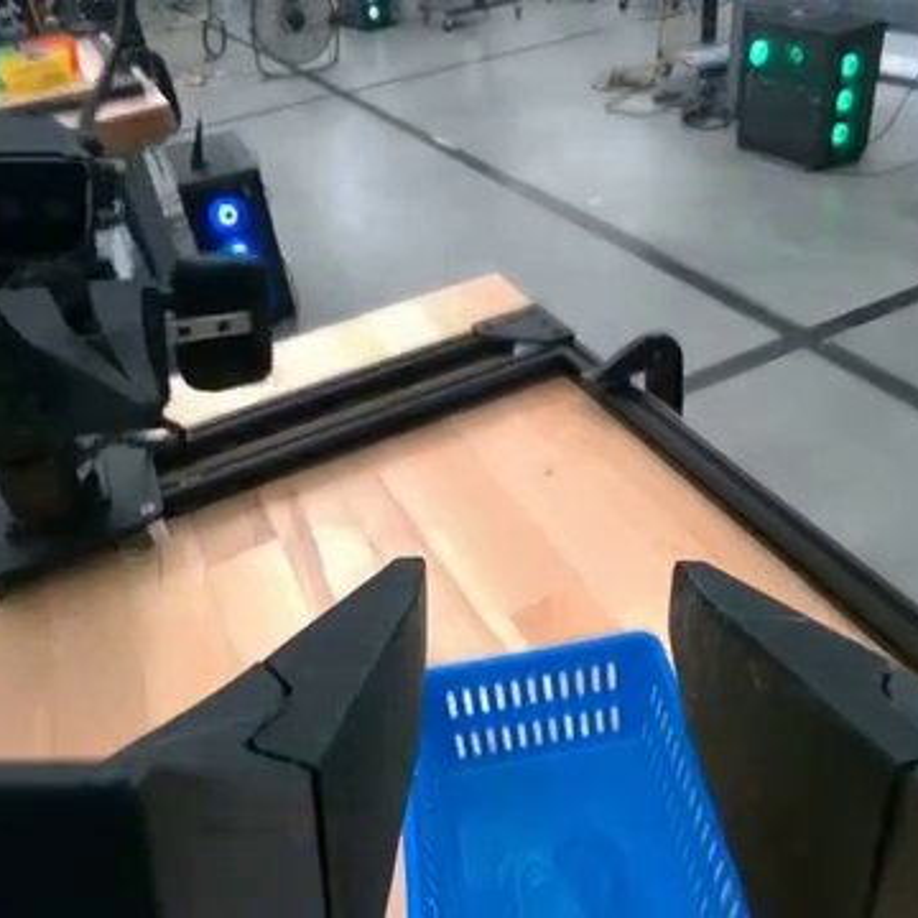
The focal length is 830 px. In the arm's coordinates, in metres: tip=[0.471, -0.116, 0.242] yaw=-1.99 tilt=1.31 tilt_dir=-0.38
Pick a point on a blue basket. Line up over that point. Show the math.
Blue basket: pixel (564, 824)
Spot straight below the gripper: below the image
Gap right in the image ≈ -0.009 m
Gap up in the image ≈ 0.114 m
Image right, in the arm's axes = (cos(yaw), sin(yaw)) = (cos(-1.99), sin(-1.99)) = (-0.407, -0.913)
Image up, in the arm's axes = (-sin(yaw), cos(yaw)) = (0.913, -0.407)
Move = gap right · image right + gap up · image up = -0.009 · (-0.407, -0.913) + 0.114 · (0.913, -0.407) = (0.108, -0.038) m
Target = tip + move = (0.471, -0.116) + (0.108, -0.038) = (0.579, -0.154) m
Distance to move = √(0.108² + (-0.038)²) = 0.114 m
Lined up before the move (within 0.02 m)? 0.114 ≥ 0.02, so no
